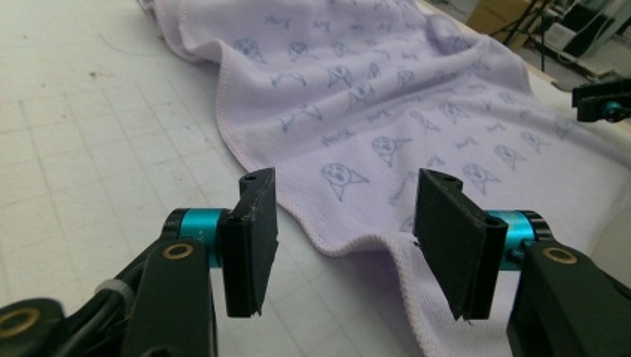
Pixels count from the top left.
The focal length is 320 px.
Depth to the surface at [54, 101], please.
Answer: 18.0 cm
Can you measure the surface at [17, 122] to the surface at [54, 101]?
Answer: 2.3 cm
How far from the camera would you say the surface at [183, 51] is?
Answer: 23.9 cm
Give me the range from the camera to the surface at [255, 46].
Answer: 24.9 cm
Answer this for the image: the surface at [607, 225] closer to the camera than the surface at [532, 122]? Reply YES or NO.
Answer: YES
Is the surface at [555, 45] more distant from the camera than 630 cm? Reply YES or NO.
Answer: NO
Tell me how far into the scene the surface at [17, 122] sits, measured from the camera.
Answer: 16.3 cm
